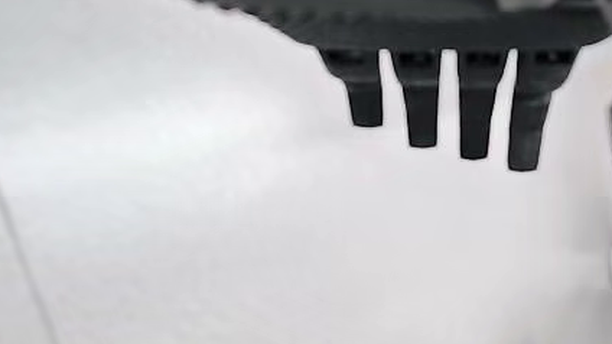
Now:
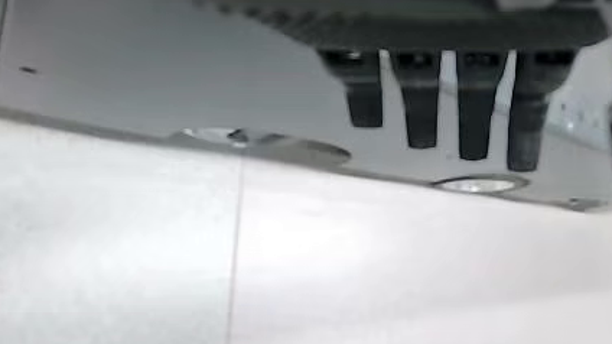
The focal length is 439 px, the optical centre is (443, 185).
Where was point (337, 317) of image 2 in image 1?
[179, 174]
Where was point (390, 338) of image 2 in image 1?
[265, 188]
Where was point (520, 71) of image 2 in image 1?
on the gripper
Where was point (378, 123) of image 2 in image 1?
on the gripper
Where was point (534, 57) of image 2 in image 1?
on the gripper
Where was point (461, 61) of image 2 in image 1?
on the gripper
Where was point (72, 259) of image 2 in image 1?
out of view
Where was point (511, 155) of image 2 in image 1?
on the gripper
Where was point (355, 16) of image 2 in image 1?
on the gripper
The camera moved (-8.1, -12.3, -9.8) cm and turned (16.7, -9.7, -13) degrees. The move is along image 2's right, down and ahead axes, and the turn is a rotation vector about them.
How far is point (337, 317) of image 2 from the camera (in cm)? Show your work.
Match in image 1: (179, 174)
Lens distortion: small
With the camera's turn undone = (179, 174) rotated by (-16.7, 9.7, 13) degrees = (263, 251)
Disparity in x = 263 − 337 = -74 px
Pixels from centre = 263 − 443 = -180 px
Depth = (focal length × move right − pixels from centre × move ahead) ÷ disparity = (439 × (-8.1) − (-180) × (-9.8)) ÷ (-74) = (-3555.9 − 1764) ÷ (-74) = -5319.9 ÷ (-74) = 71.9 cm
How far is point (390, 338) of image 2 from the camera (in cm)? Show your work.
Match in image 1: (265, 188)
Lens distortion: small
With the camera's turn undone = (265, 188) rotated by (-16.7, 9.7, 13) degrees = (332, 283)
Disparity in x = 332 − 390 = -58 px
Pixels from centre = 332 − 443 = -111 px
Depth = (focal length × move right − pixels from centre × move ahead) ÷ disparity = (439 × (-8.1) − (-111) × (-9.8)) ÷ (-58) = (-3555.9 − 1087.8) ÷ (-58) = -4643.7 ÷ (-58) = 80.1 cm
